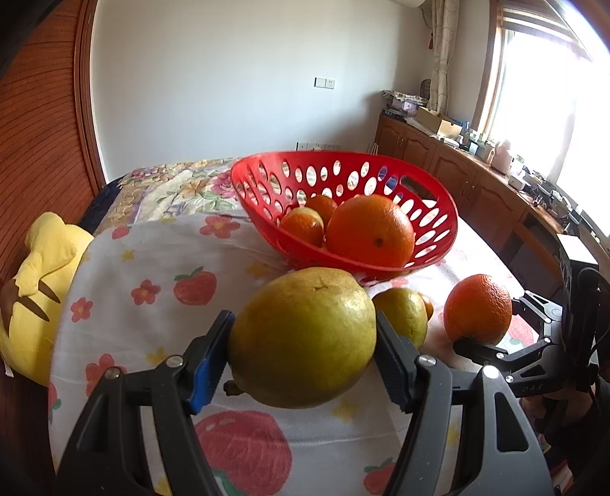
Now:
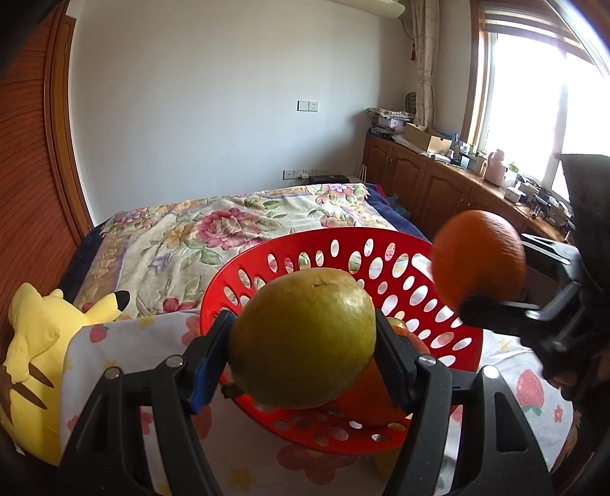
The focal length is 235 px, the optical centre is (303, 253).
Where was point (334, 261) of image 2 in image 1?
[335, 177]
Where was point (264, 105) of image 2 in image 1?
[283, 79]
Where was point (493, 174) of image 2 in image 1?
[500, 162]
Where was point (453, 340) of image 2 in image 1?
[434, 235]
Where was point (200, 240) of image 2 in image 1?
[214, 192]
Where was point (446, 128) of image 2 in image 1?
[458, 115]
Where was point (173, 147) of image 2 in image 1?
[191, 113]
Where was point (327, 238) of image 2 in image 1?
[330, 158]
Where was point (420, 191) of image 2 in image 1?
[428, 171]
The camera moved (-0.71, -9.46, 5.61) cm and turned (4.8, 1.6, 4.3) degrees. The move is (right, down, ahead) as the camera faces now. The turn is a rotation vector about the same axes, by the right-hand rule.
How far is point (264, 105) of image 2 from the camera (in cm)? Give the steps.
In image 1: (283, 79)
Lens distortion: too large to triangulate
Depth by eye: about 149.4 cm
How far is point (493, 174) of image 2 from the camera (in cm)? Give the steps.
In image 1: (500, 162)
Lens distortion: too large to triangulate
Depth by eye: about 106.3 cm
